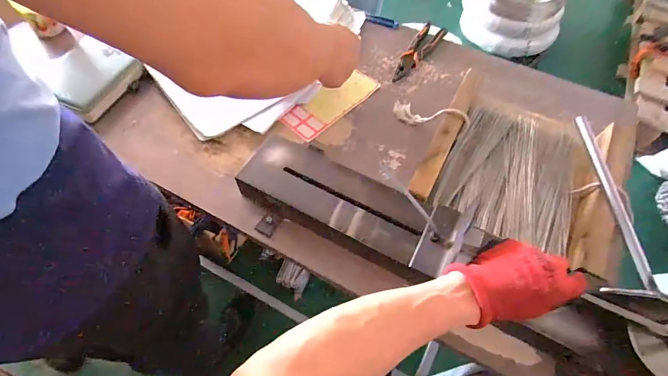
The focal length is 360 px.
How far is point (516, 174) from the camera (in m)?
0.53
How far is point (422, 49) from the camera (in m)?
0.74
